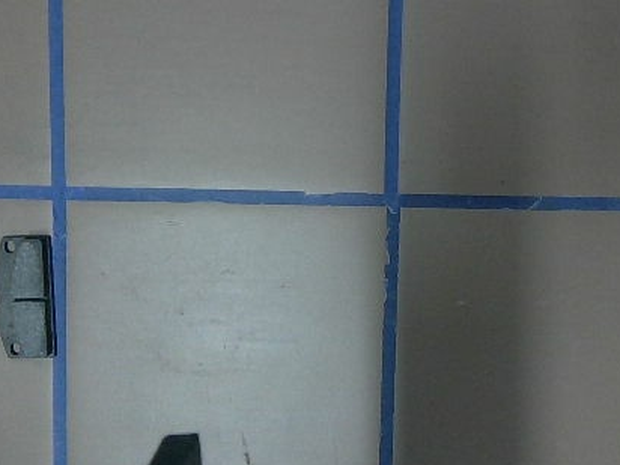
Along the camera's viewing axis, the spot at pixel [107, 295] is 521 millimetres out.
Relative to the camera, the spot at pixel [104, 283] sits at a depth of 520 millimetres.
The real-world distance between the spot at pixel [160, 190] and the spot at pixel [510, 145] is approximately 254 millimetres.
